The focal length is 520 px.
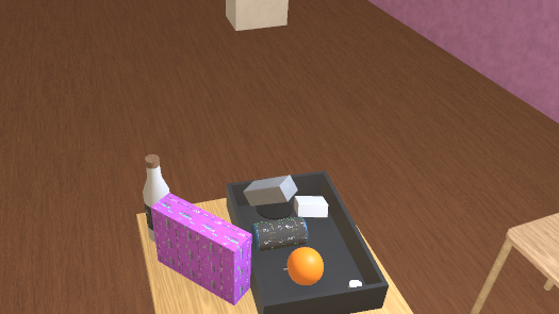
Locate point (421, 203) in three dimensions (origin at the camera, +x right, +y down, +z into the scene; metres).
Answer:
(0.696, 0.237, 2.667)

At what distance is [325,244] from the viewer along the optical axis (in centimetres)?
124.7

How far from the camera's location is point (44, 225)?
2380mm

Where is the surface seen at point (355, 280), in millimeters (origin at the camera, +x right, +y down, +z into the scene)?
(161, 267, 1133)

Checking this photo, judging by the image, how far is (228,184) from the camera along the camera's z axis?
1.289m

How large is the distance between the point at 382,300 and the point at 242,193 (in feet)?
1.409

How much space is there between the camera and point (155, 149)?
290.6cm

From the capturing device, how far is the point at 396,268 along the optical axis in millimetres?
2312

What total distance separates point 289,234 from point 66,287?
134.1 centimetres

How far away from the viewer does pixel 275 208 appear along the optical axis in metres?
1.256

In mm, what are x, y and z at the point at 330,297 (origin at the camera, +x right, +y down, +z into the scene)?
(100, 281, 1041)

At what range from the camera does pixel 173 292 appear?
1.105 metres

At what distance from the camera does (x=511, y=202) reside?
2714mm

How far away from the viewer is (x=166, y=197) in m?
1.099
